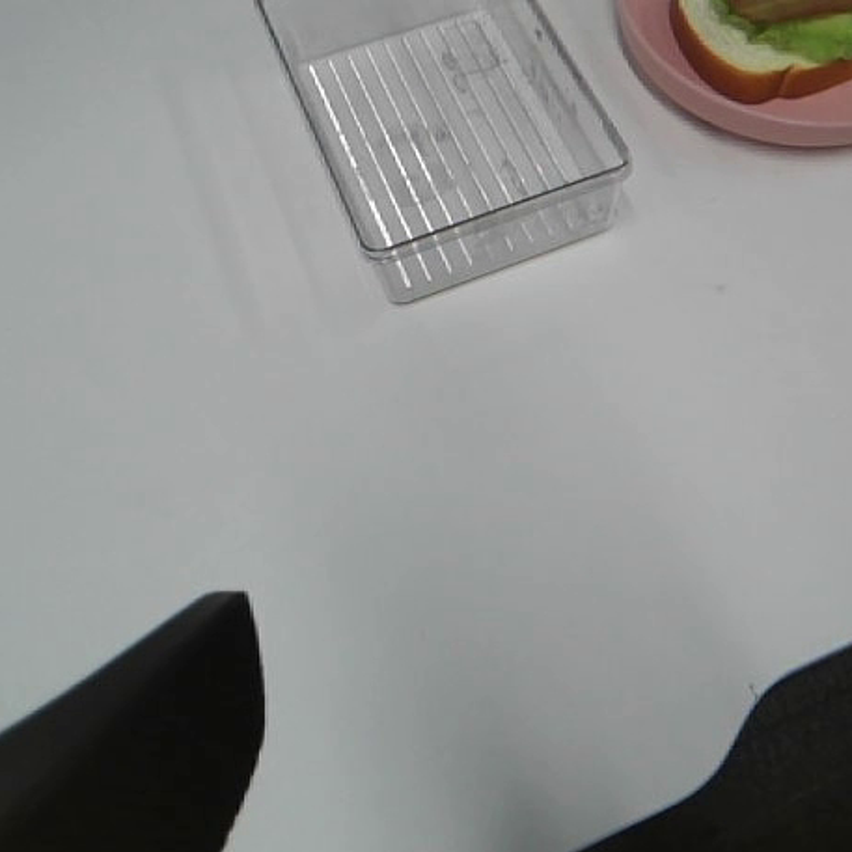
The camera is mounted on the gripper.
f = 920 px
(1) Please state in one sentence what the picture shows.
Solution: The picture shows a clear plastic container and part of a pink plate holding bread with a green leafy filling on a white surface, with dark gripper fingers visible at the lower edges.
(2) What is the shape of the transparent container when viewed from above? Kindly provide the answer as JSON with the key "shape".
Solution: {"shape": "rectangular"}
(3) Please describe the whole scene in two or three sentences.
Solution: A white, largely bare surface fills most of the view, with an open, see-through container with a ribbed base near the top. In the upper right corner, a pink plate partly out of frame holds a piece of bread with a green, leafy-looking filling. Two black gripper fingers extend into the view from the lower left and lower right.
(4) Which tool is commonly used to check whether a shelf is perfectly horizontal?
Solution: A spirit level.
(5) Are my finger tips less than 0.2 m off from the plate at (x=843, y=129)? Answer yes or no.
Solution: No.
